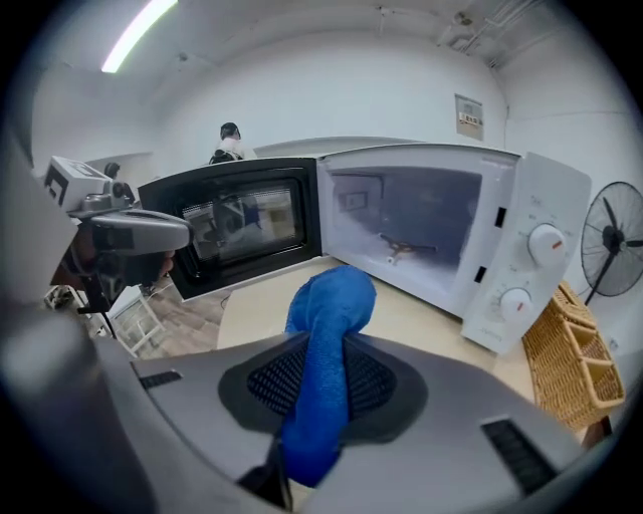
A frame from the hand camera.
Q: Am I right that the spot at pixel (447, 352) is closer to the camera than the spot at pixel (277, 124), or not?
A: yes
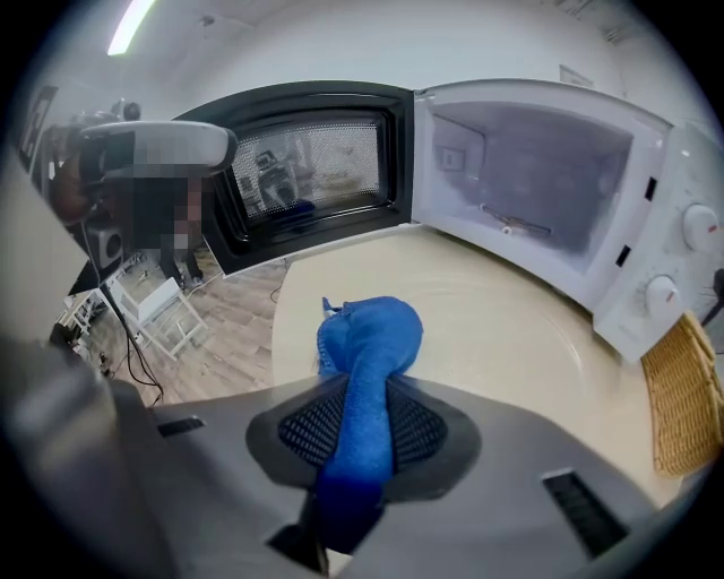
Q: Am I right that the spot at pixel (396, 342) is closer to the camera than the spot at pixel (427, 221), or not?
A: yes
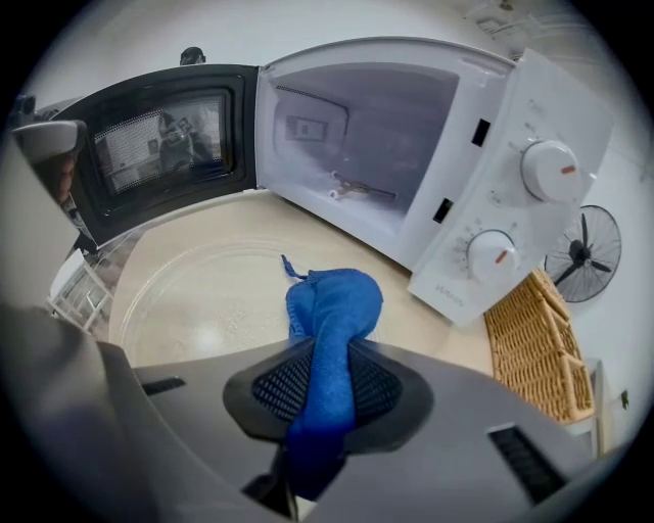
Q: Am I right that the spot at pixel (340, 127) is closer to the camera than the spot at pixel (228, 245), or not?
A: no
